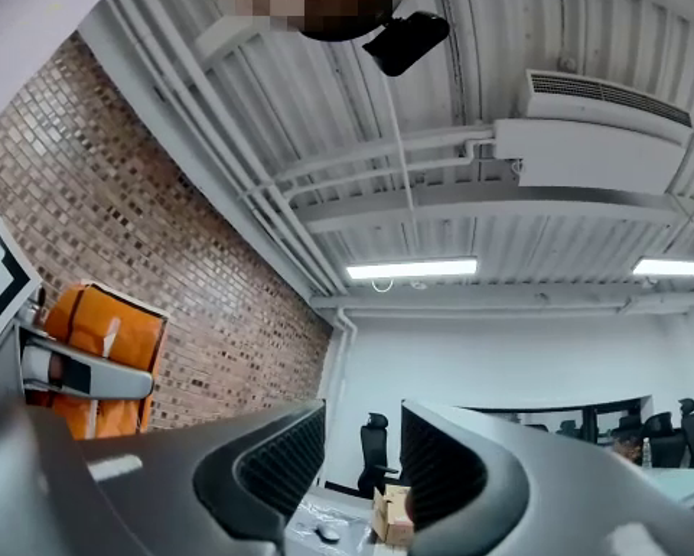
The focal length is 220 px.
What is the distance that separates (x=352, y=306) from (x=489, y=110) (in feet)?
7.84

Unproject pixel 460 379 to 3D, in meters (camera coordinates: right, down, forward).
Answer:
(1.371, 1.214, 2.255)

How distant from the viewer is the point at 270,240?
2.10 metres

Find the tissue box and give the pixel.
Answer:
(98, 350)

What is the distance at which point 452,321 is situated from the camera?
2647mm

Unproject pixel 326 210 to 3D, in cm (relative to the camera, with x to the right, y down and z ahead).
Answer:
(-18.7, -61.9, 196.3)

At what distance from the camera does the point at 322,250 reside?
2670mm

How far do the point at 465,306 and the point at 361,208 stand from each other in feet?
5.49

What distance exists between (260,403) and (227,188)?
189.4 centimetres

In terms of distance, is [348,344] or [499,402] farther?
[348,344]

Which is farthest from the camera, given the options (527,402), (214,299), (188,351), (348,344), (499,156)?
(348,344)

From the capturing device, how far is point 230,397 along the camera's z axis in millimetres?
1521

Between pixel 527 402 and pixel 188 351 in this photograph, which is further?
pixel 527 402

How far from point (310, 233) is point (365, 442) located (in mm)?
2138

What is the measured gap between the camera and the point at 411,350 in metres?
2.67

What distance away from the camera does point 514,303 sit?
210.8 cm

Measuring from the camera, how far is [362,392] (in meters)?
2.61

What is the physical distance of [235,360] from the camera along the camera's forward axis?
1652mm
